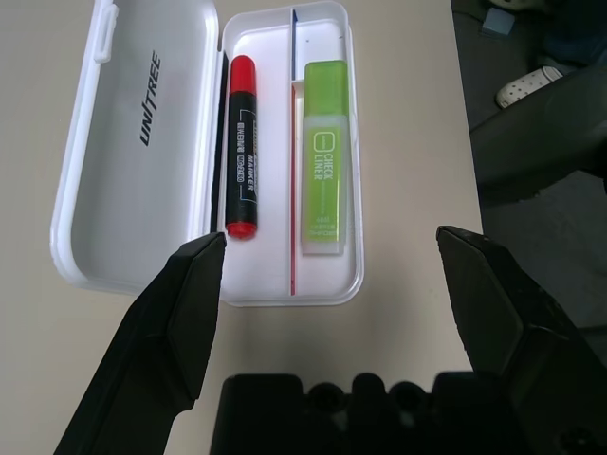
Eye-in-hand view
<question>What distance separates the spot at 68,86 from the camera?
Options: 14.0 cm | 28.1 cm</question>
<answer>28.1 cm</answer>
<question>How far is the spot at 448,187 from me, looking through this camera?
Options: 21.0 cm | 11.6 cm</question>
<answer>21.0 cm</answer>
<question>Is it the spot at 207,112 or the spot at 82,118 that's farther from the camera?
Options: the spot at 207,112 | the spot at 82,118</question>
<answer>the spot at 207,112</answer>
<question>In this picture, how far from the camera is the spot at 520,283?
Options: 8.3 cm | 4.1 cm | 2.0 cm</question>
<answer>8.3 cm</answer>
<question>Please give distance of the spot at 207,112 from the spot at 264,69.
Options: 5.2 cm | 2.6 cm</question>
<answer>5.2 cm</answer>
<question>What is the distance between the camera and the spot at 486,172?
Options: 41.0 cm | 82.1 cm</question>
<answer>41.0 cm</answer>
